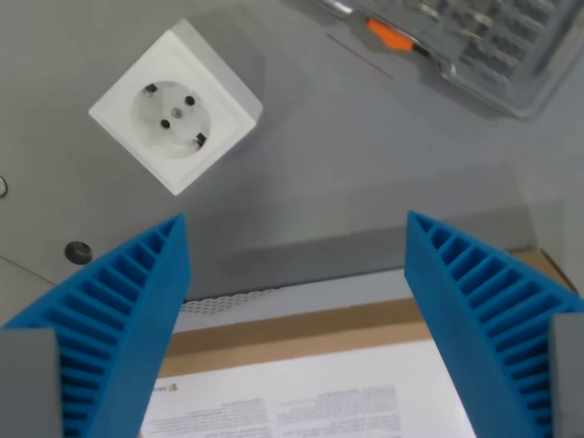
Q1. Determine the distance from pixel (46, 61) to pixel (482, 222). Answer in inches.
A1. Approx. 10.9 inches

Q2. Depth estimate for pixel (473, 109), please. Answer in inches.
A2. Approx. 12.8 inches

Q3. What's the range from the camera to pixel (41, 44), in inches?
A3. Approx. 12.2 inches

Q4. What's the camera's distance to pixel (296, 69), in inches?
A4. Approx. 12.4 inches

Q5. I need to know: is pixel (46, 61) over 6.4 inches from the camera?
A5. Yes

